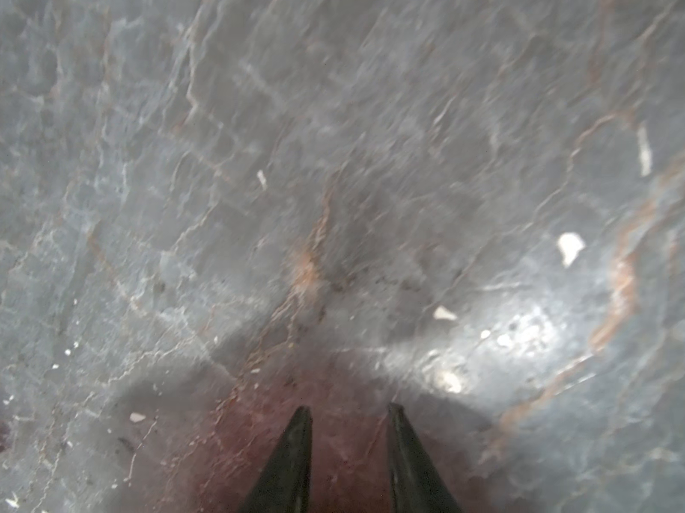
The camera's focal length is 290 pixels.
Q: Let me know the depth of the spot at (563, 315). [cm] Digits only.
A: 10.1
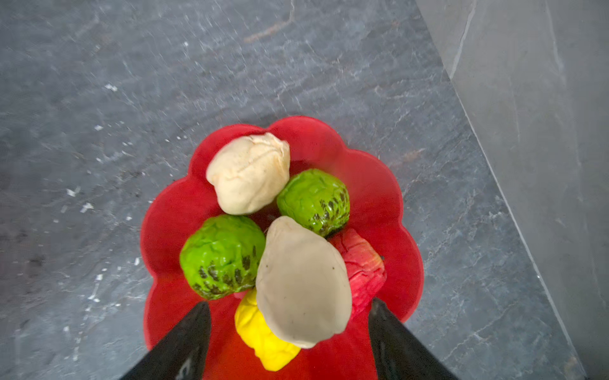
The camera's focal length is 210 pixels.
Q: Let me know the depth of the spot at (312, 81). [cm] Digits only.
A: 30.1
